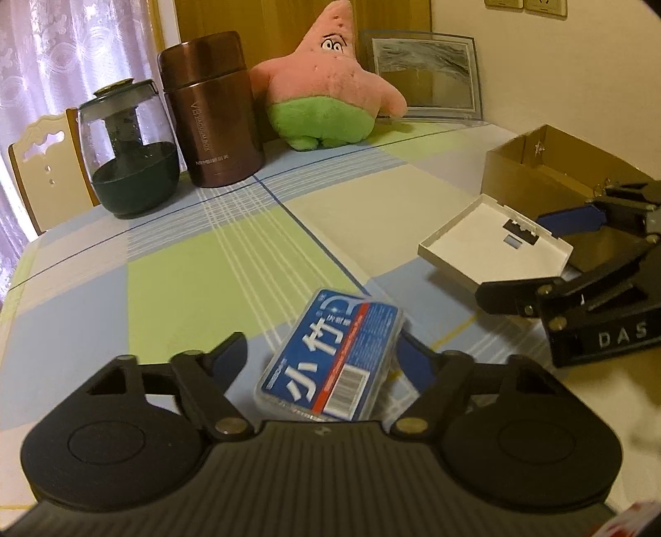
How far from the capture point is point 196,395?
0.233 ft

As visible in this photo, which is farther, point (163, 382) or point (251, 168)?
point (251, 168)

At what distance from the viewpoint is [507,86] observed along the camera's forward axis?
0.42 metres

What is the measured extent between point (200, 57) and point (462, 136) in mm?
401

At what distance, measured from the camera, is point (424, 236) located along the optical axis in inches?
9.86

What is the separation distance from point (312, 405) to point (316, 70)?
1.229ft

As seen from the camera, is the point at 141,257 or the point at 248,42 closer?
the point at 141,257

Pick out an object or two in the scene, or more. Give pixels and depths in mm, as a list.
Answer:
- blue-labelled case (330, 355): 145 mm

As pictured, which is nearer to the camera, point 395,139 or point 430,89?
point 395,139

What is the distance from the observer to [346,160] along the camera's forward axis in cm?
38.0

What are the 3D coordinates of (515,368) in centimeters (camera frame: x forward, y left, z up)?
(7.7, -6.0, -3.3)

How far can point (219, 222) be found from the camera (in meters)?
0.30

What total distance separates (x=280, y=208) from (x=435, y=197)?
0.16 metres

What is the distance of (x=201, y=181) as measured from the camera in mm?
363

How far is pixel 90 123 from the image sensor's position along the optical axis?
0.828 ft

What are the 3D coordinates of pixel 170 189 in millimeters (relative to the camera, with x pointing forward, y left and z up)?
(349, 192, 92)

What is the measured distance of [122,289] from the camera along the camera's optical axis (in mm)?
233

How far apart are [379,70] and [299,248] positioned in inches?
15.40
